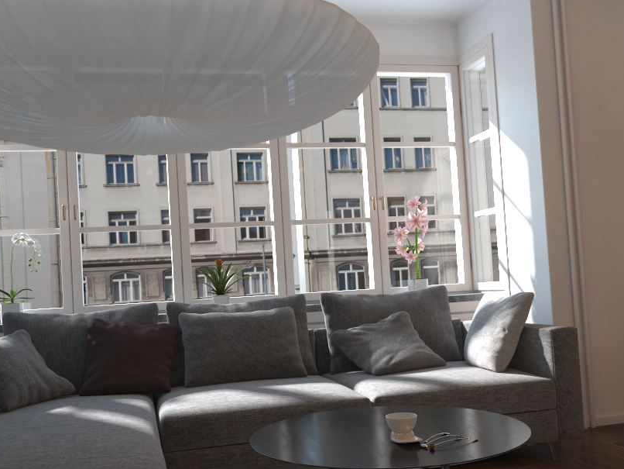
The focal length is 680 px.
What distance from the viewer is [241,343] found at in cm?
368

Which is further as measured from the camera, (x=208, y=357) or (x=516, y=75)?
(x=516, y=75)

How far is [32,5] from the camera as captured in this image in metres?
1.50

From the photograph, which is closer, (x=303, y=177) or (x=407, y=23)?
(x=407, y=23)

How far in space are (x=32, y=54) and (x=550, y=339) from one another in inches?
108

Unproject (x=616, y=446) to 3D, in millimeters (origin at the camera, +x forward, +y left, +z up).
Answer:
(3554, -1588, -1107)

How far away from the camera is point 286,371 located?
367cm

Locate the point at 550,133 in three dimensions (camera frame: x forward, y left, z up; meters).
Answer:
(4.14, -1.42, 0.60)

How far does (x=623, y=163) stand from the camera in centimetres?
425

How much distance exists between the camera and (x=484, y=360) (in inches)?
141

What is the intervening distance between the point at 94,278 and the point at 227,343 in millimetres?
57907

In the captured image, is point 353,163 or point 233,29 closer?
point 233,29

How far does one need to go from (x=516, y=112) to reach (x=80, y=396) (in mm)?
3071

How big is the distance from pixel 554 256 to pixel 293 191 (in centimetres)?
5431

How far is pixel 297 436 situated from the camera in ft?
6.84

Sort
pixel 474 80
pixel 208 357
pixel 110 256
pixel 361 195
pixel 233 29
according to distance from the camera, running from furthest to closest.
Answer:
1. pixel 110 256
2. pixel 361 195
3. pixel 474 80
4. pixel 208 357
5. pixel 233 29

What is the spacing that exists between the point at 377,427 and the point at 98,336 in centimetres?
196

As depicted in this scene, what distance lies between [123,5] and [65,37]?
0.16 metres

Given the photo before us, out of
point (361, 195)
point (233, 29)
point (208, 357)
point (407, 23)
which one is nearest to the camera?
point (233, 29)

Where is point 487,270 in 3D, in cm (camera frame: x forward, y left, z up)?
(3012, -769, -157)

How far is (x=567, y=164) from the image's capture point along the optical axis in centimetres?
411

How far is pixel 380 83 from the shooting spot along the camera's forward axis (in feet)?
181

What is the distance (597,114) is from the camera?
13.9 feet
